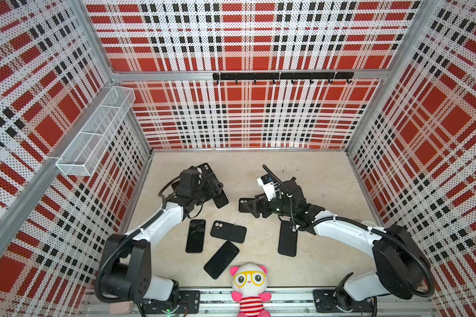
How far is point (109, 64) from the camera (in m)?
0.87
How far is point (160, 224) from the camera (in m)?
0.53
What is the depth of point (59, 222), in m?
0.66
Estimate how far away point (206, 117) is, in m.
1.12
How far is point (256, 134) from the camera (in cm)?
122.8
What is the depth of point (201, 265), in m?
0.82
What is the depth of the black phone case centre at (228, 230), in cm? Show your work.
Edge pixels: (211, 227), (245, 234)
Actual span: about 15.3 cm
Span in pixels = sqrt((245 - 211)^2 + (234 - 227)^2) = 35 px
Focal length: about 210 px
Distance from the camera = focal length * actual span / span in pixels = 210 * 15.3 / 35 = 91.8 cm
